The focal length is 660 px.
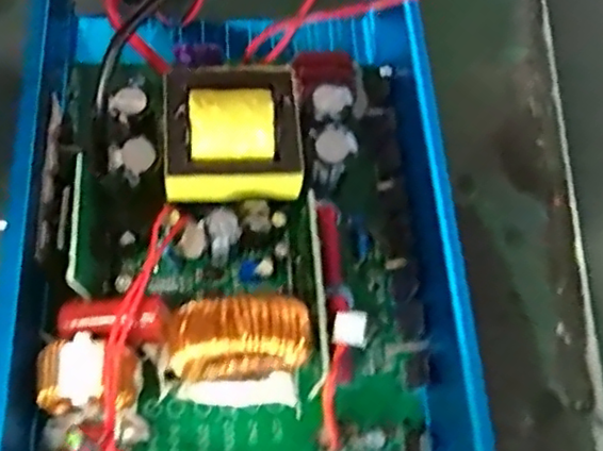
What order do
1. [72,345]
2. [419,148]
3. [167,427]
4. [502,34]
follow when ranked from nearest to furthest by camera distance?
[72,345], [167,427], [419,148], [502,34]

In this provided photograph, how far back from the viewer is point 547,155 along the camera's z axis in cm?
29.7

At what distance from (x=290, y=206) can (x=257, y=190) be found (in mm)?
18

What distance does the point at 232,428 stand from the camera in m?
0.209

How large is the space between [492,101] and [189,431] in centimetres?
19.7

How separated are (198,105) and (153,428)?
0.351ft

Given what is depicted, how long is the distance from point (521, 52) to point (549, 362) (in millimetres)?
146

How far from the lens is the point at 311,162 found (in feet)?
0.752

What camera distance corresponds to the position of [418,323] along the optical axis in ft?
0.710

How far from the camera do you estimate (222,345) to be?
179 millimetres

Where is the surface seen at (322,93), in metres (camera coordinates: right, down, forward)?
(0.007, -0.047, 0.242)

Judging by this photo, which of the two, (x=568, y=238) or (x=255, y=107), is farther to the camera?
(x=568, y=238)

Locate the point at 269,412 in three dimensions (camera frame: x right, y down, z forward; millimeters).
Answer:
(-11, 61, 212)

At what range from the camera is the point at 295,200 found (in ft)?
0.768

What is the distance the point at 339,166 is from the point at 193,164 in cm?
5.0

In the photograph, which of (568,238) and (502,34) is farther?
(502,34)

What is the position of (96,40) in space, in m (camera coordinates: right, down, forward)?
(-0.091, -0.082, 0.291)

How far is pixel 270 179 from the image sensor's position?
222 millimetres

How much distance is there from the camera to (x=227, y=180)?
0.221 metres

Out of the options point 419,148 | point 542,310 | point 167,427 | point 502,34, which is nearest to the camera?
point 167,427

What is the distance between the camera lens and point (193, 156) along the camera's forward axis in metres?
0.220

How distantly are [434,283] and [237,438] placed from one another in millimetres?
80

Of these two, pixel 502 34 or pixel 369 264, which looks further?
pixel 502 34
